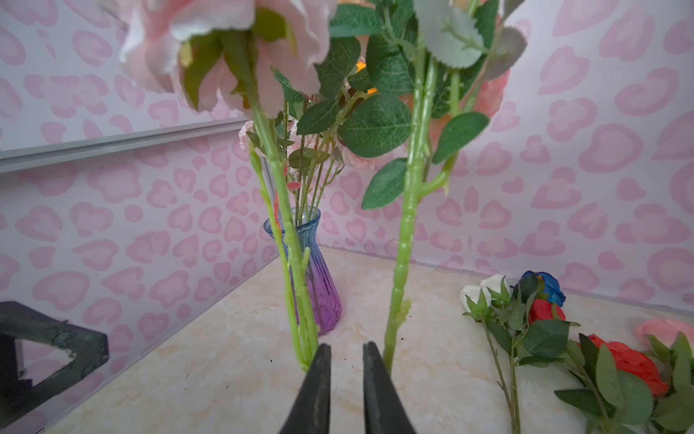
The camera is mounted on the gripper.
Along the camera's left-right direction, which way would the red rose seen at (632, 362) have to move to get farther from the purple-blue vase seen at (324, 294): right or left? Right
From the viewpoint of someone looking back toward the camera, is the red rose seen at (632, 362) left of the purple-blue vase seen at (324, 294)? Yes
In the OpenGL convention, where the camera looks down the negative z axis, which object has a z value nearer to zero, the purple-blue vase seen at (324, 294) or the red rose seen at (632, 362)? The red rose
In top-left-origin pixel coordinates, is the y of the red rose seen at (632, 362) minus the y of the purple-blue vase seen at (324, 294) negative or positive? Positive
If the photo were flipped upside down, which of the purple-blue vase seen at (324, 294) or the red rose seen at (632, 362) would end up nearer the top edge? The red rose
